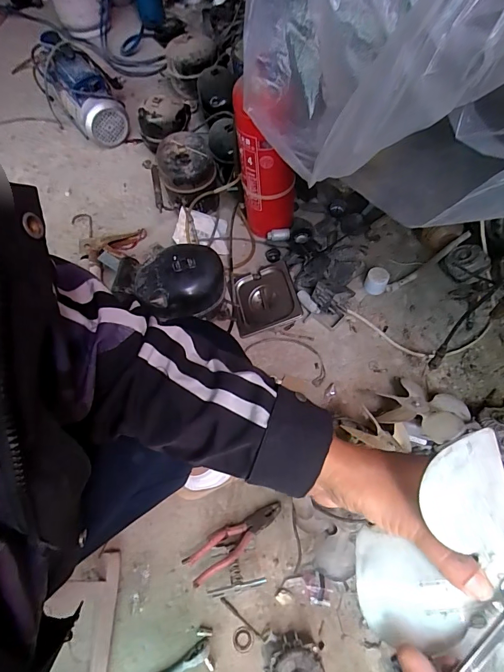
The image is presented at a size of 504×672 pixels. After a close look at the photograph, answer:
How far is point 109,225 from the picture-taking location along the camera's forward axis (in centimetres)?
108.7

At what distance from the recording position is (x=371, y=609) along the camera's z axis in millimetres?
250

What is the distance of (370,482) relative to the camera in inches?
10.27

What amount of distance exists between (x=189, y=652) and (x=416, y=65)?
0.853 meters

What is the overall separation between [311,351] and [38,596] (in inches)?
26.41

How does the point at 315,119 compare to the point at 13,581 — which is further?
the point at 315,119

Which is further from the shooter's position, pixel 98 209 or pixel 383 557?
pixel 98 209

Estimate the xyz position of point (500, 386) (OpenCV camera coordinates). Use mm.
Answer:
(515, 105, 783)

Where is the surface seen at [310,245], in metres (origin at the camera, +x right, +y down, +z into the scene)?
(0.141, -0.219, 0.919)

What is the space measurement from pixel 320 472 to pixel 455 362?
66.8cm

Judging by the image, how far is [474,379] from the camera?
795mm

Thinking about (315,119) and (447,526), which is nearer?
(447,526)

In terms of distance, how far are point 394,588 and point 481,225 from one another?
0.833 metres

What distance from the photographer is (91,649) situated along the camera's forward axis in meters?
0.622

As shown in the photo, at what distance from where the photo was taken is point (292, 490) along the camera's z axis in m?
0.289

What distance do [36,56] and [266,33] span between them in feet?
3.080

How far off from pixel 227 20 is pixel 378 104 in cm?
134.9

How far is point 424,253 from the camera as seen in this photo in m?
0.937

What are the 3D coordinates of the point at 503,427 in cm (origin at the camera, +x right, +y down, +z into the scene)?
(44.9, 16.4, 67.7)

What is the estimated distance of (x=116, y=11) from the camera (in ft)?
4.845

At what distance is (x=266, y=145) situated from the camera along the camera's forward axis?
772 mm

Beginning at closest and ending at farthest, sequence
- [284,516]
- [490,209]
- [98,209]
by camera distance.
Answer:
[490,209], [284,516], [98,209]

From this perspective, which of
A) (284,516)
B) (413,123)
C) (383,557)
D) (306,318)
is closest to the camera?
(383,557)
